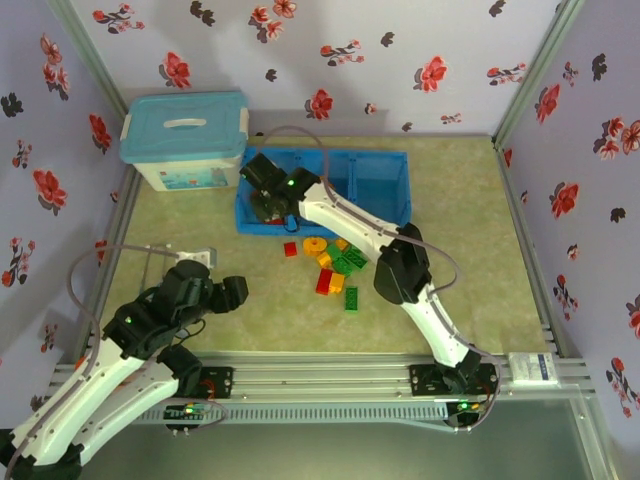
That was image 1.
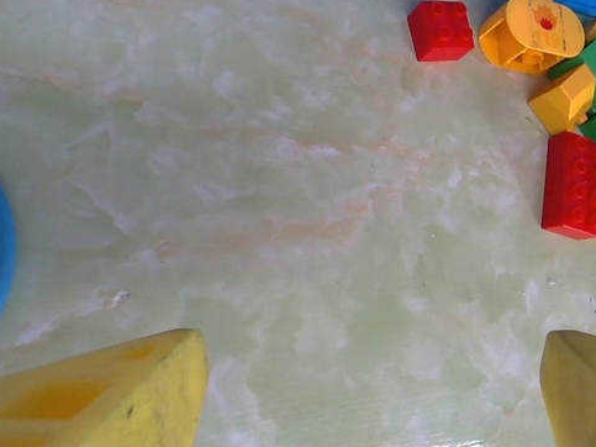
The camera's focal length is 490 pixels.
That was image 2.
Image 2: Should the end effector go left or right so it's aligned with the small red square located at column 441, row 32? right
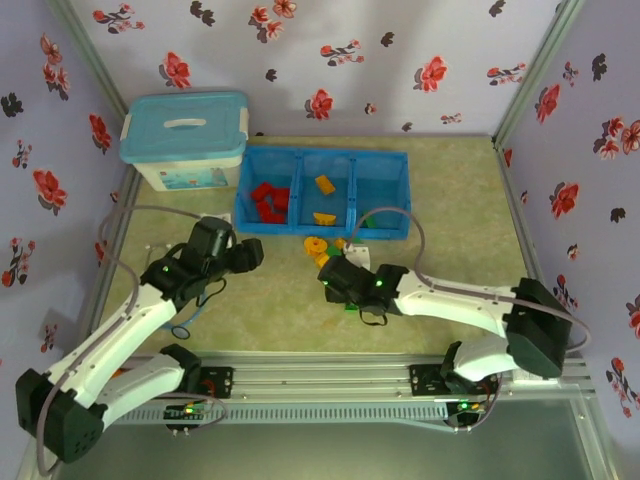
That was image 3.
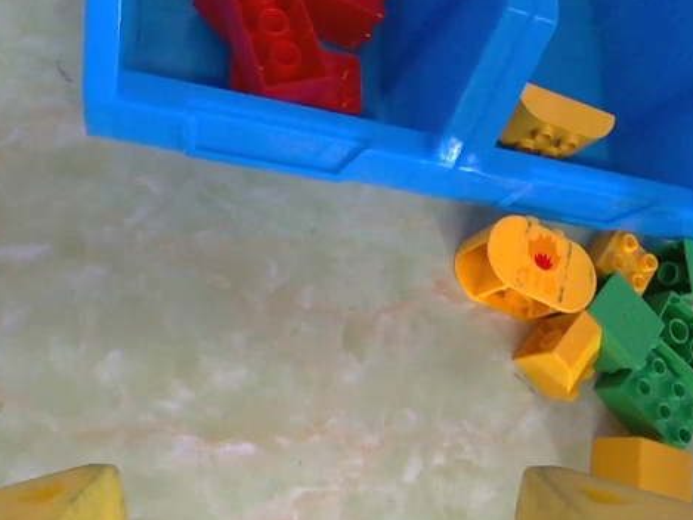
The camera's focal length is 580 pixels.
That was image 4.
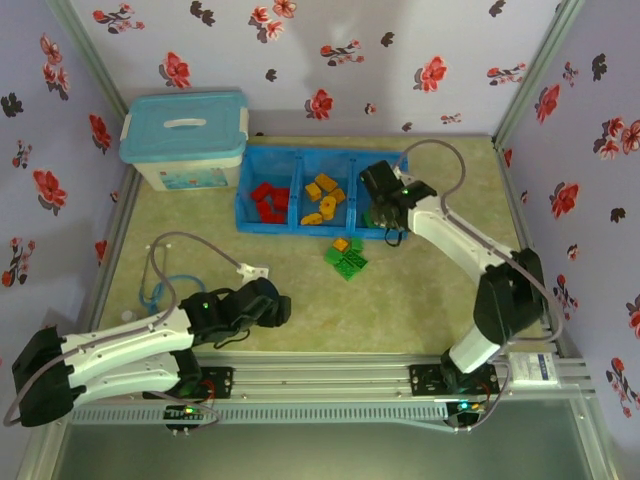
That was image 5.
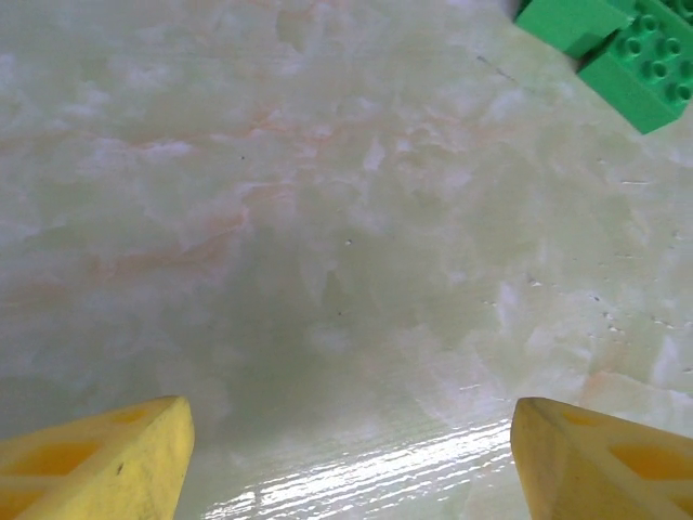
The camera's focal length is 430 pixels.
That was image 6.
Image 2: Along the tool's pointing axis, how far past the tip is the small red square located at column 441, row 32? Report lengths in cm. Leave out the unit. 22.4
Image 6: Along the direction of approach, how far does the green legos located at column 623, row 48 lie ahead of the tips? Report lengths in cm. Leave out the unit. 14.8
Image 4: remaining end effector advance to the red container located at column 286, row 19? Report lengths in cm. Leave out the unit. 20.2
